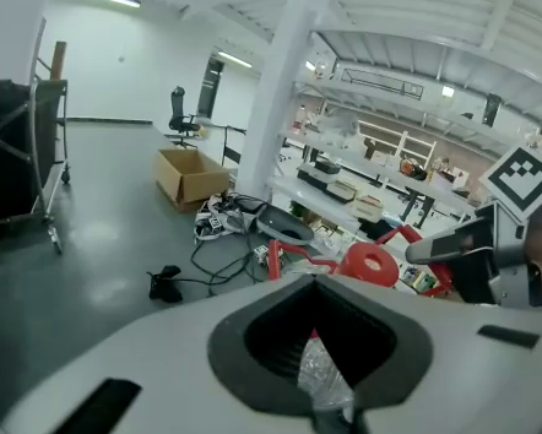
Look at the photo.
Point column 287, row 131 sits 1.3 m from the camera.
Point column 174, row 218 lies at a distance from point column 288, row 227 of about 0.8 m.
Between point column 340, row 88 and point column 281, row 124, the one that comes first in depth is point column 340, row 88.
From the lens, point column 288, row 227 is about 1.4 m away.
